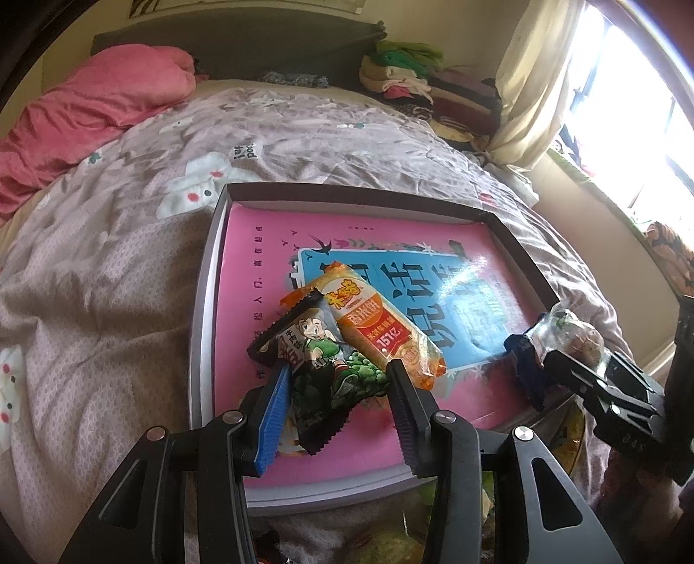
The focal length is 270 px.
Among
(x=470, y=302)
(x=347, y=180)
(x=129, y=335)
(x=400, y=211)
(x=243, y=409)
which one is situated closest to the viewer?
(x=243, y=409)

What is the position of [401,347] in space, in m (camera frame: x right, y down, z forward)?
(0.033, 0.027, 0.142)

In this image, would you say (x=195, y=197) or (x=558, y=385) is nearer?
(x=558, y=385)

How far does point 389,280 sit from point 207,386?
148 millimetres

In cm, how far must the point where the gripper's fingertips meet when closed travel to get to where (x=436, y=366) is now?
5.6

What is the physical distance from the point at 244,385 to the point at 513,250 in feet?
0.973

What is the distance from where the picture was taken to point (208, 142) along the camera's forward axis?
12.25 inches

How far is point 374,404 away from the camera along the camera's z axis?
0.140 metres

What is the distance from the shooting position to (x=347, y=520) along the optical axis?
0.092 metres

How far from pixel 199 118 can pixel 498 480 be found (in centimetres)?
64.3

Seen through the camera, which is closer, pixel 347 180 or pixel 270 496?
pixel 270 496

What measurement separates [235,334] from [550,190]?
192.7 cm

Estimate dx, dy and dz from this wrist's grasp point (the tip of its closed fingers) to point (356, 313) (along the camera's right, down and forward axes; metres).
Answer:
(0.009, -0.026, 0.018)

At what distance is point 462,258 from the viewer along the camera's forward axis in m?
0.249

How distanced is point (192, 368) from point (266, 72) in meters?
1.827

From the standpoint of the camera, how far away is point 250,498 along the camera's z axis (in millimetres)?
93

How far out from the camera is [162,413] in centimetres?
10.4

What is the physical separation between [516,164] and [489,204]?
4.274 feet

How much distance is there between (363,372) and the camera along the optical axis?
0.358 feet

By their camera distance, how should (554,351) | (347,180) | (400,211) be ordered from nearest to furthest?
(554,351) < (400,211) < (347,180)

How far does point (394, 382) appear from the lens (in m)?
0.097

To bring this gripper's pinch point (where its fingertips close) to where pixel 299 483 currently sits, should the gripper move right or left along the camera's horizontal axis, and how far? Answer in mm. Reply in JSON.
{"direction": "left", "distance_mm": 20}

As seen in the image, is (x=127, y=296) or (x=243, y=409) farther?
(x=127, y=296)

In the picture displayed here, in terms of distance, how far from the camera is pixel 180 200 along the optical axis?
0.201 meters

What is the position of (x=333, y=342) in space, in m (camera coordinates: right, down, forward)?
(-0.003, 0.021, 0.122)

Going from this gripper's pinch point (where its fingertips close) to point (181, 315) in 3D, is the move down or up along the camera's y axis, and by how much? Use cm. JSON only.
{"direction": "up", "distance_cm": 2.4}

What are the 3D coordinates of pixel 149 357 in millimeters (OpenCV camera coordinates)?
(-104, 33, 116)
